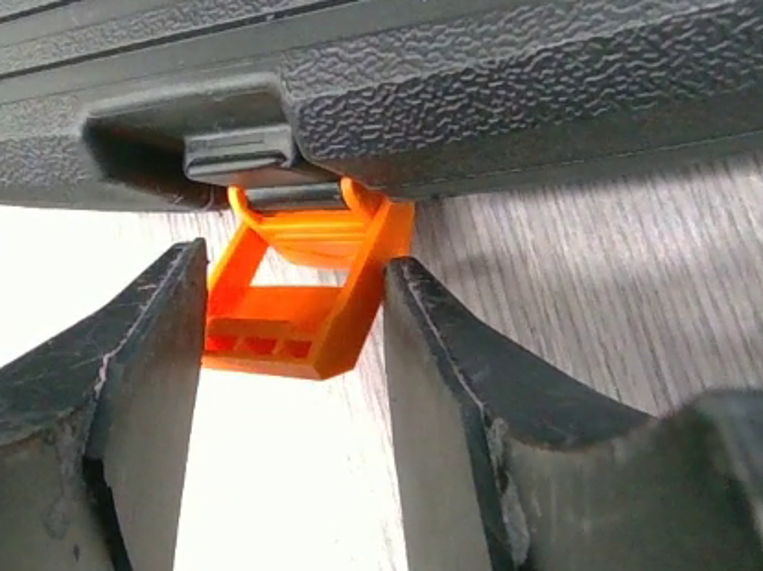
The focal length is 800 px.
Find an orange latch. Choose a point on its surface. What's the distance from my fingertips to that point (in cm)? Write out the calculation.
Where the fingertips would meet: pixel (292, 266), depth ≈ 14.9 cm
Orange latch: pixel (284, 330), depth ≈ 14.2 cm
Ahead = object depth - fingertip depth = 14.2 - 14.9 = -0.7 cm
Right of the fingertips ≈ -0.1 cm
Down from the fingertips ≈ 1.1 cm
Distance = sqrt(ahead^2 + right^2 + down^2) = sqrt((-0.7)^2 + (-0.1)^2 + 1.1^2) = 1.3 cm
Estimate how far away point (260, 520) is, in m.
0.192
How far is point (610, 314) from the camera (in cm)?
15.2
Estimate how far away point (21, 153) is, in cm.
15.2
